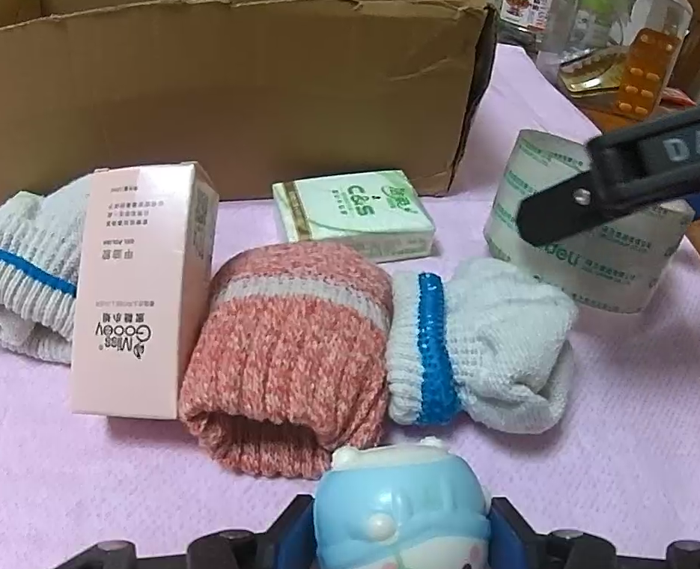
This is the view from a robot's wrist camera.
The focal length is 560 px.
Operator: Give the depth of pixel (369, 420) relative to the camera. Reply in plain English.
Robot: Looking through the camera, pixel (369, 420) is about 0.16m away.
Operator: what is distance between the red sock @ (283, 360) and pixel (66, 498)
Reply in plain English.
Robot: The vector from the red sock @ (283, 360) to pixel (66, 498) has a length of 0.09m.
Operator: Now find how far the cardboard box @ (186, 98) is from the green tissue pack @ (354, 210). Reply in plain English.
Robot: Measured point to point, the green tissue pack @ (354, 210) and the cardboard box @ (186, 98) are 0.09m apart.
Operator: Pick the farther one: pixel (203, 144) or the pink box @ (141, 293). Reply in plain English.
Robot: Between pixel (203, 144) and the pink box @ (141, 293), the one lying at greater depth is pixel (203, 144).
Operator: Pick the nearer of the cardboard box @ (186, 98) and the red sock @ (283, 360). Reply in plain English.
Robot: Of the cardboard box @ (186, 98) and the red sock @ (283, 360), the shallower in depth is the red sock.
